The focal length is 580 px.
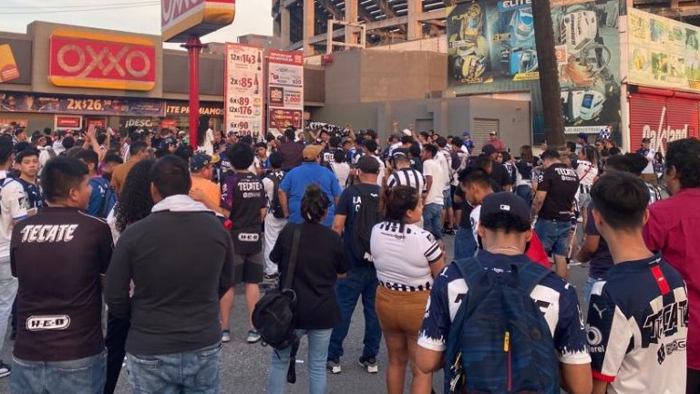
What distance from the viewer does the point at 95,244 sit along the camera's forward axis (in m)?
2.98

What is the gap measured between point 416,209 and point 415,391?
126 cm

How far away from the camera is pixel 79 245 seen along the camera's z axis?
292 cm

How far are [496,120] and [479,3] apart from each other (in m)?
7.57

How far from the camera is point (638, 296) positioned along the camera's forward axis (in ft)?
8.04

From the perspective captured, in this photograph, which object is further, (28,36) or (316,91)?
(316,91)

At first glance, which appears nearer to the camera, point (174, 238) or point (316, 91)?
point (174, 238)

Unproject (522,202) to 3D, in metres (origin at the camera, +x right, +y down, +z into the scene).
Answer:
(0.75, 0.02, 2.56)

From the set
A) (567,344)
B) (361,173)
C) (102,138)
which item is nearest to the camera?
(567,344)

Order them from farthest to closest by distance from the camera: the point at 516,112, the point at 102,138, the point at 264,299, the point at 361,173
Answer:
the point at 516,112, the point at 102,138, the point at 361,173, the point at 264,299

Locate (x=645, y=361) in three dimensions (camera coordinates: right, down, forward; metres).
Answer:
(1.22, 0.68, 2.49)

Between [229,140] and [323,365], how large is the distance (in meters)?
11.9

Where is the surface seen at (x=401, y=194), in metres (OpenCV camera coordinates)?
(0.37, -0.02, 4.21)

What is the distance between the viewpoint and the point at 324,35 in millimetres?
50200

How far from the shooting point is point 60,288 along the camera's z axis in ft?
9.51

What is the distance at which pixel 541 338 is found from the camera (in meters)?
2.23

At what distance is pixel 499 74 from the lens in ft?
102

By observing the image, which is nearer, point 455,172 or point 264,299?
point 264,299

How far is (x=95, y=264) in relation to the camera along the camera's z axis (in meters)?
3.00

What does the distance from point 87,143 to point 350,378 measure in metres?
6.41

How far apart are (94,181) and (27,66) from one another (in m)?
20.7

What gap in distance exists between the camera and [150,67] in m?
25.6

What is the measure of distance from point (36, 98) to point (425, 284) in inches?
961
